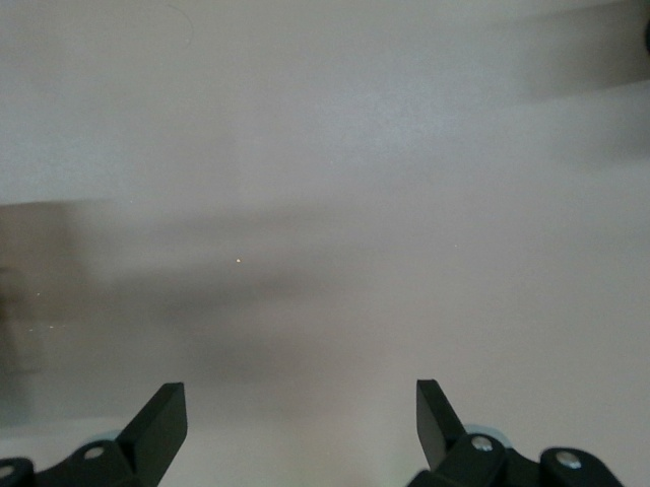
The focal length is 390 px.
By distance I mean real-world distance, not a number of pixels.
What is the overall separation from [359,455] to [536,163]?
522mm

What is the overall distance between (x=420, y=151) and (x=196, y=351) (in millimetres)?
446

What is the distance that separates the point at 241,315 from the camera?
23.27 inches

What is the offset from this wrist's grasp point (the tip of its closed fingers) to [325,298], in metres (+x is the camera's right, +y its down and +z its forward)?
(0.008, 0.020, 0.418)

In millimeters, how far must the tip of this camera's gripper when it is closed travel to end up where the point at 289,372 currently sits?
469

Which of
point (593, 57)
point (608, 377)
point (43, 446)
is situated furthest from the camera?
point (43, 446)

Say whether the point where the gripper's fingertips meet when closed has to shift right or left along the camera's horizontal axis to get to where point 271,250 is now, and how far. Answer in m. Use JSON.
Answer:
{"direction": "left", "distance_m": 0.070}

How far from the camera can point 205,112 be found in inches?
20.91

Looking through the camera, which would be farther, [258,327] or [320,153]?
[258,327]

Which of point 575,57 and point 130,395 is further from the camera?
point 130,395

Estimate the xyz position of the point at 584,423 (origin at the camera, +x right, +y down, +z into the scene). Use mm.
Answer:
(406, 282, 614)

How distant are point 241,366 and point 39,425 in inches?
14.13

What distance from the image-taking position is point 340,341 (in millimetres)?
595

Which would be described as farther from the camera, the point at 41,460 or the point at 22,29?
the point at 41,460

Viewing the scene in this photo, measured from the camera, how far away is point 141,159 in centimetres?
54.7

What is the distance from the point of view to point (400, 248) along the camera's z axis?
1.847ft

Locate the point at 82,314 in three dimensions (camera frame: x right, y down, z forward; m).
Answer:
(-0.376, 0.106, 0.598)

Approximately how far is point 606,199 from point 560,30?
23.3cm

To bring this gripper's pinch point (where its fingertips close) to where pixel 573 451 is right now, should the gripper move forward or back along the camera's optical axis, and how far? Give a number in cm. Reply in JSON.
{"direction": "back", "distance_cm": 6.4}

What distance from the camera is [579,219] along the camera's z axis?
54.8 centimetres

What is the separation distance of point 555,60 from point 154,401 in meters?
0.59

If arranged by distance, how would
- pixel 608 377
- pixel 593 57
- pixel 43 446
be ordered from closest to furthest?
pixel 593 57 < pixel 608 377 < pixel 43 446

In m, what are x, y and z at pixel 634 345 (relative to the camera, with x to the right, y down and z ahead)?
(0.461, 0.151, 0.585)

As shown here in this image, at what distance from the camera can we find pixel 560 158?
531 mm

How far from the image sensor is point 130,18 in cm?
50.9

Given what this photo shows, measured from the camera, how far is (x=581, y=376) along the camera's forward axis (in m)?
0.60

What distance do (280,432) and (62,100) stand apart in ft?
1.92
